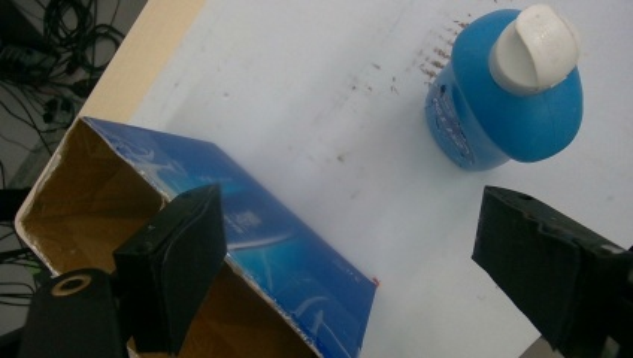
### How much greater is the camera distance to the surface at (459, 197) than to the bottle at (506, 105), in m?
0.163 meters.

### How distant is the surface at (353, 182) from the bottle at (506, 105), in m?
0.199 meters.

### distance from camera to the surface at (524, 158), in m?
0.176 meters.

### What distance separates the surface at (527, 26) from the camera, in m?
0.130 meters.

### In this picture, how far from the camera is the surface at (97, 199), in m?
0.291 meters.

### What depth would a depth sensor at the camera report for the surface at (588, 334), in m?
0.064 meters.

